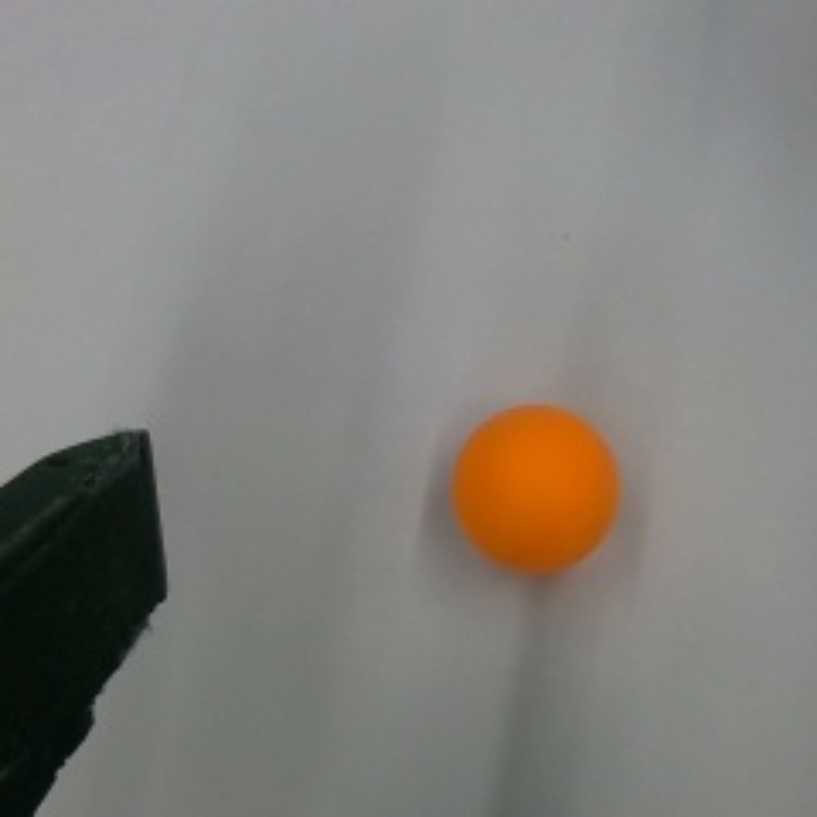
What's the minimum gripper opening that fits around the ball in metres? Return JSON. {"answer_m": 0.039}
